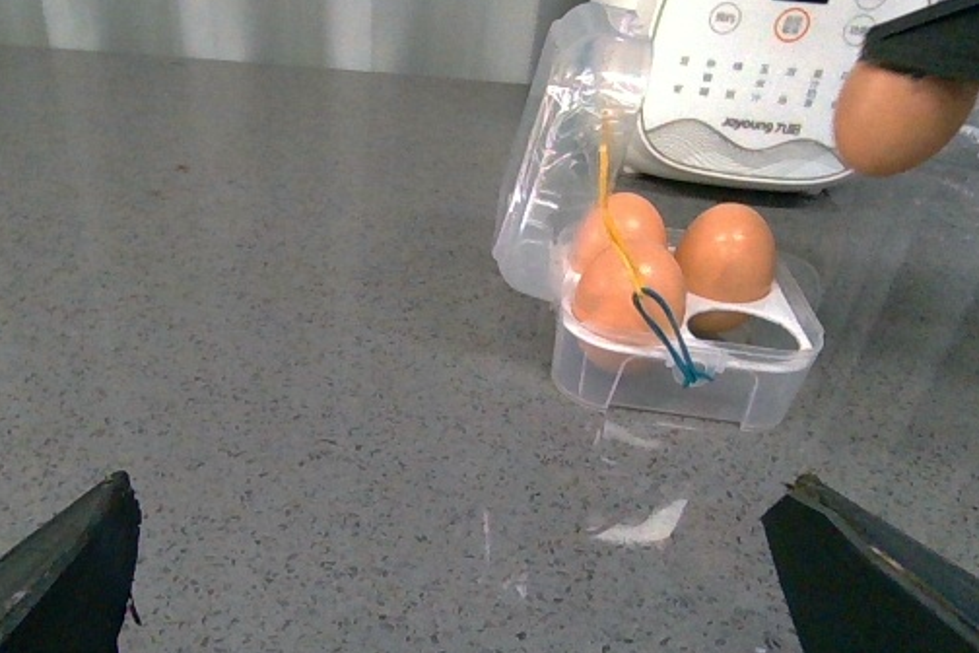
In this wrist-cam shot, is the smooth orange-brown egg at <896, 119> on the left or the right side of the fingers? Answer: Right, judging by the image.
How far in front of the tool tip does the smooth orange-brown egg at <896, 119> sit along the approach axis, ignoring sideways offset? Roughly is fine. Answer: 0.17 meters forward.
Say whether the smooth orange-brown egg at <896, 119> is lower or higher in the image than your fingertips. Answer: In the image, the smooth orange-brown egg at <896, 119> appears higher than the fingertips.
